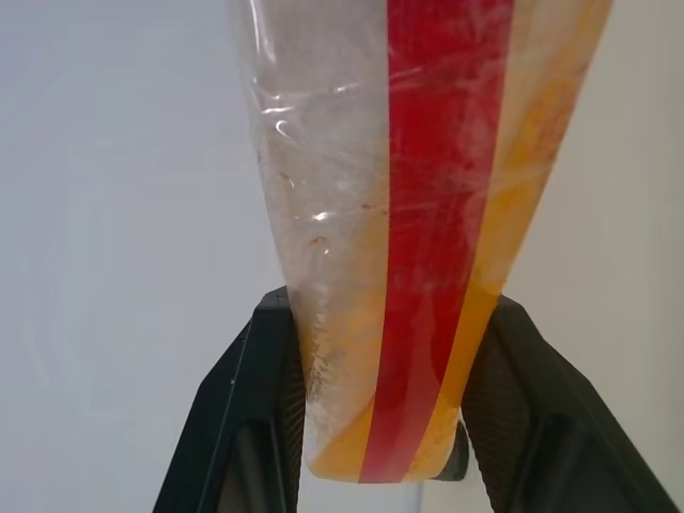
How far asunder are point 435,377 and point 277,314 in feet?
0.099

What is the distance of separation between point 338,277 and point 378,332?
12mm

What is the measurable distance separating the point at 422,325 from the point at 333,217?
0.072ft

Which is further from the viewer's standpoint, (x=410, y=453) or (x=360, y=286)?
(x=410, y=453)

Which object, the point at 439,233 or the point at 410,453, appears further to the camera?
the point at 410,453

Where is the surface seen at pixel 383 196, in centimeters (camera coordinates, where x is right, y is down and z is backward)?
(0.6, -0.9, -6.1)

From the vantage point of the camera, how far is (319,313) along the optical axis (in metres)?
0.072

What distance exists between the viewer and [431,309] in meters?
0.065

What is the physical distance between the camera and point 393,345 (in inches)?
2.75

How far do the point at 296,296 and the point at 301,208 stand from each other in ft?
0.054

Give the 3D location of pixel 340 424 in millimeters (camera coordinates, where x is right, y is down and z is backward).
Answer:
(-1, 34, -86)

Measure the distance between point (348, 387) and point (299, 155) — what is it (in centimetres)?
4.3

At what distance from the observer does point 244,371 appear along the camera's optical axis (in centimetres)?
6.6

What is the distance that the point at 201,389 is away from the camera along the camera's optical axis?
65 mm

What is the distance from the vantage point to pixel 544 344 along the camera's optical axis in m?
0.067

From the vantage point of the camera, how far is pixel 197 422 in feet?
0.204

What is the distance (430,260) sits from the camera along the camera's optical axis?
6.2 cm

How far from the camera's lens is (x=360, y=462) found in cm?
9.2

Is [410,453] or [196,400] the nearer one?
[196,400]

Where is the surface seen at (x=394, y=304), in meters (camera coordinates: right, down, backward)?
(0.008, 0.007, -0.066)

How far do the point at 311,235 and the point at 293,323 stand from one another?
0.019 meters
